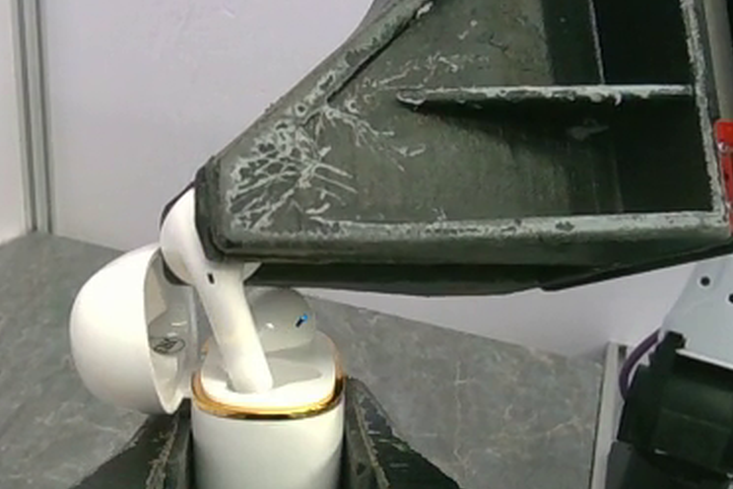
1. How wide does the lid at 134,320 measure? Use cm. Reply in plain English.
Looks like 2.0 centimetres.
2. How far away does the lid at 134,320 sit from the point where this was shot? Use cm. Reply in plain English.
I'd say 10.7 centimetres.
